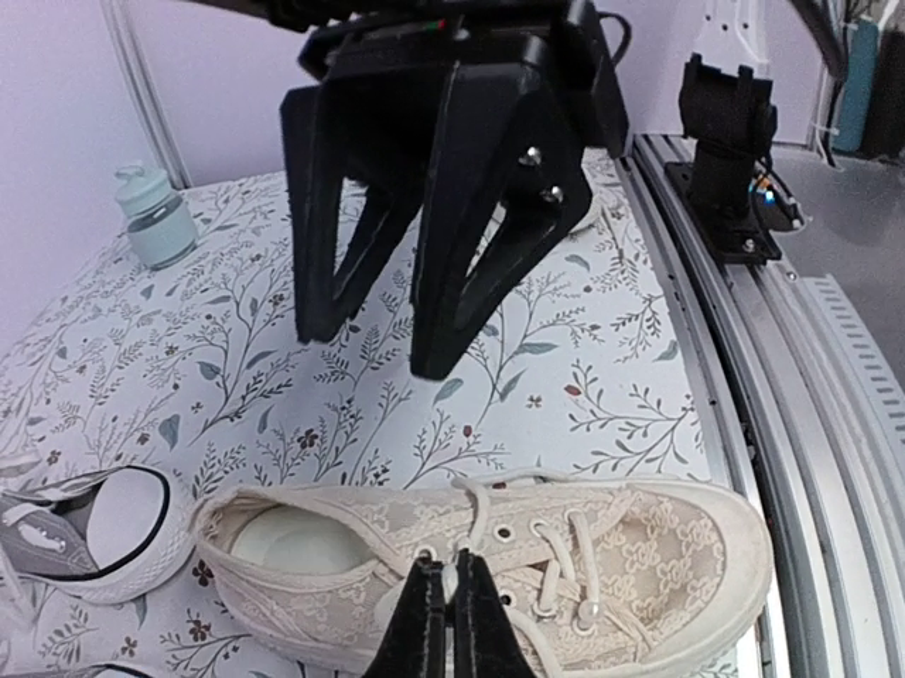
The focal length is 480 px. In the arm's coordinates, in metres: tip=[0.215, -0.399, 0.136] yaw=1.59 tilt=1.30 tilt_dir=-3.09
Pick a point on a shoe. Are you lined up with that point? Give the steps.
Shoe: pixel (632, 578)
Going straight down, the gripper lands at: (483, 667)
Error right in the picture ≈ 0.065 m
Error up in the picture ≈ 0.026 m
Picture right, in the arm's axes = (cos(yaw), sin(yaw)) = (cos(1.59), sin(1.59)) = (-0.019, 1.000)
Picture up, in the arm's axes = (-sin(yaw), cos(yaw)) = (-1.000, -0.019)
Move = error right × picture right + error up × picture up = 0.065 × (-0.019, 1.000) + 0.026 × (-1.000, -0.019) = (-0.027, 0.065) m
New position = tip + move = (0.215, -0.399) + (-0.027, 0.065) = (0.188, -0.334) m
Distance to move = √((-0.027)² + 0.065²) = 0.070 m
Lined up (within 0.02 m)? 0.070 ≥ 0.02, so no
